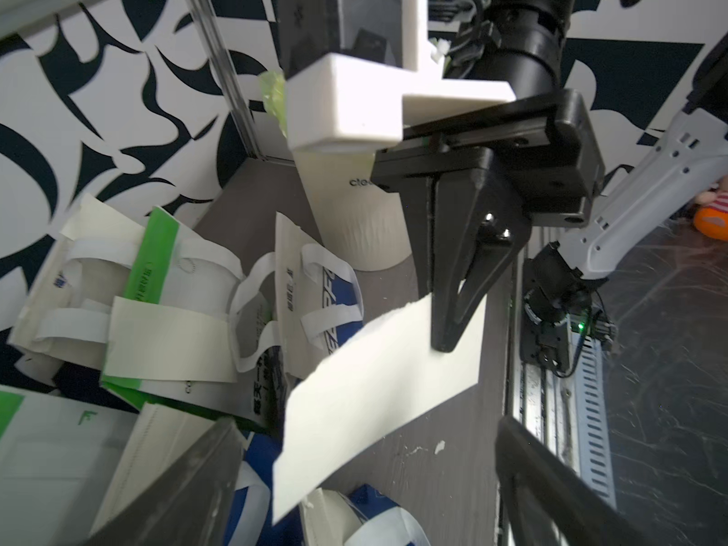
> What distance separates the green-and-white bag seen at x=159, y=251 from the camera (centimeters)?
33.3 cm
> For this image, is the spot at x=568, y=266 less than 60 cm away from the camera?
Yes
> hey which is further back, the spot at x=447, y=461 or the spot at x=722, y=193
The spot at x=722, y=193
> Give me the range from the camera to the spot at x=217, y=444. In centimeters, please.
8.4 cm
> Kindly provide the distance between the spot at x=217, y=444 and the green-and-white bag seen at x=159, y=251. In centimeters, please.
31.7 cm
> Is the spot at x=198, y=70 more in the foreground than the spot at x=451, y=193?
No
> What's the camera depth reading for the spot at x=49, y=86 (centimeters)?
43.4 cm
